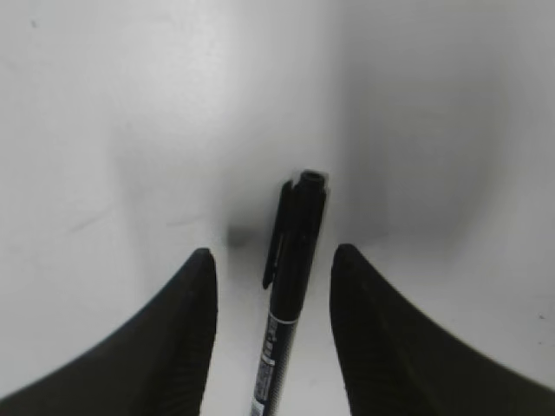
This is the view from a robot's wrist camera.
Prompt: Camera-to-spot at (287, 240) range? Give it in millimeters.
Response: 127

Prompt: Find the depth of the pen near (293, 277). Give it in millimeters.
Response: 130

Prompt: Which lies at a shorter distance from the camera: the spot at (75, 285) or the spot at (140, 345)?
Response: spot at (140, 345)

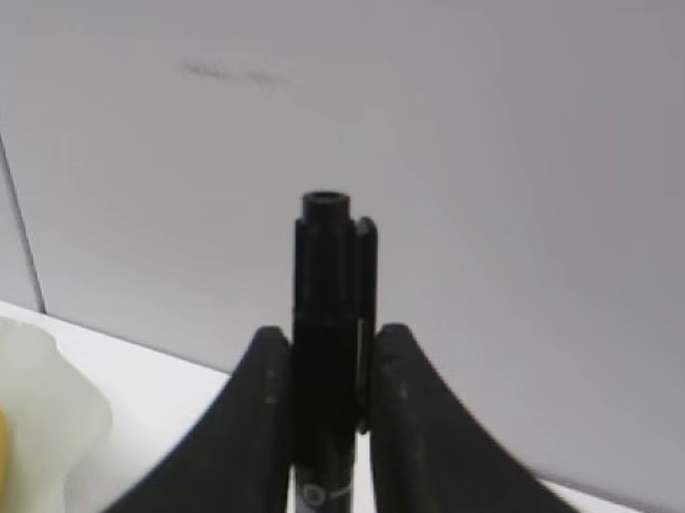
Prompt: Camera-to-black pen near (326, 353) range? Give it in millimeters.
Response: 113

Prompt: Find the depth of the spot at (264, 265). Give it in millimeters.
Response: 306

Prompt: Which lies at a shorter distance from the camera: the spot at (173, 280) or the spot at (620, 414)?
Response: spot at (620, 414)

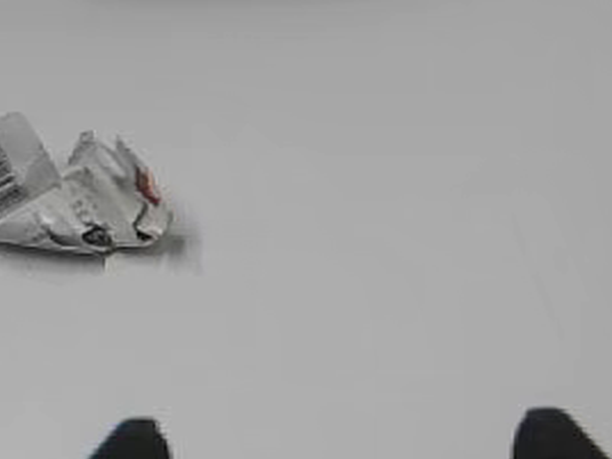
Prompt: Camera-to-spot at (286, 329) range? Give it in millimeters.
Response: 390

Prompt: Find the depth of the paper near (74, 195). Give it in millimeters.
Response: 416

Prompt: Which lies at a shorter distance from the camera: the spot at (519, 44) or the spot at (245, 414)?
Response: spot at (245, 414)

